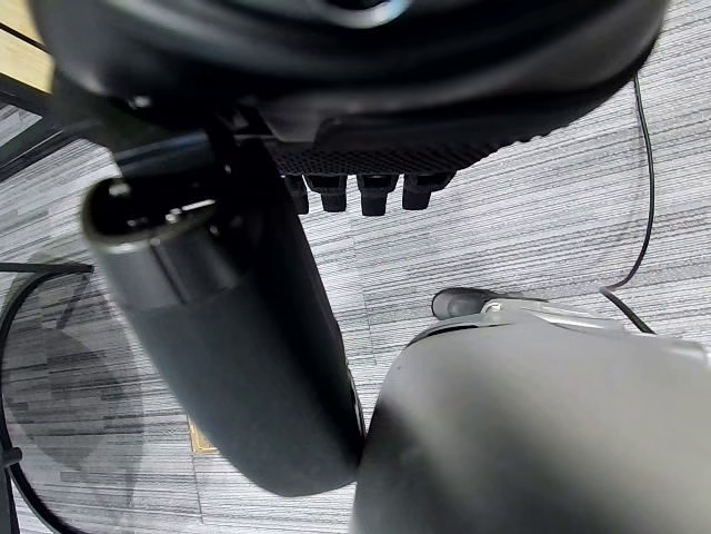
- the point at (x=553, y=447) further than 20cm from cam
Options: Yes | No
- No
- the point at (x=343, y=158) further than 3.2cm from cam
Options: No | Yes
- Yes
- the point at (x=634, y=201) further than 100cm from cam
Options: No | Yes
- No
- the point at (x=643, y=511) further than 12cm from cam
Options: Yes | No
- No
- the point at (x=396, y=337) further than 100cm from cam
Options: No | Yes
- No
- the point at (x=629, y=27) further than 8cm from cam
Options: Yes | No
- No
